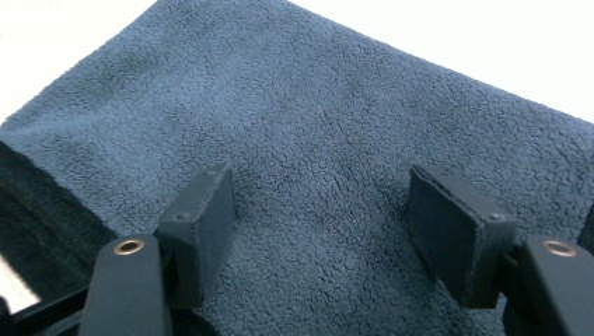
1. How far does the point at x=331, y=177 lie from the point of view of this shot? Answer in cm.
9.9
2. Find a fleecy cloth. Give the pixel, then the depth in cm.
x=336, y=140, 10.5 cm
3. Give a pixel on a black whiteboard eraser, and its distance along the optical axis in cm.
Can't see any black whiteboard eraser
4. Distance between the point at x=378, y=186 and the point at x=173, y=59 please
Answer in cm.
10.2
